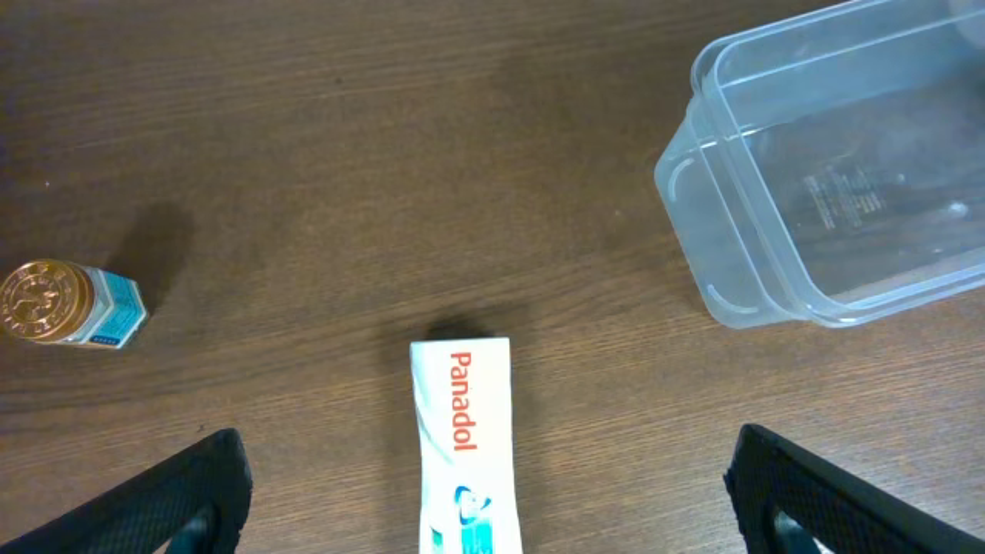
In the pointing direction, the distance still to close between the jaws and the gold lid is 133 mm.
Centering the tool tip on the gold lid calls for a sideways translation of 209 mm to the left.
